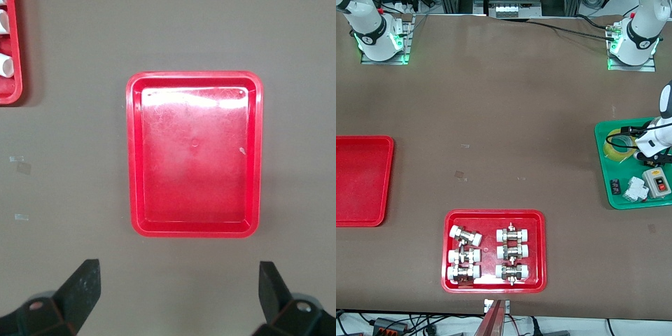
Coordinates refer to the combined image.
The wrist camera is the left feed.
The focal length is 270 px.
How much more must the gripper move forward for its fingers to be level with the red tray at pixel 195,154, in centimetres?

40.8

